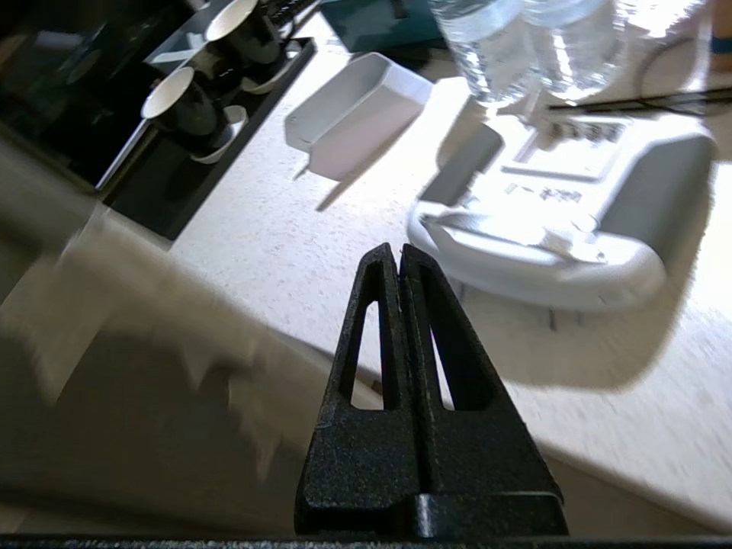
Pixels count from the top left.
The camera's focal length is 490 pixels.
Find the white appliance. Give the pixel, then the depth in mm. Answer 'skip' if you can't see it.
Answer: column 552, row 213, 333 mm
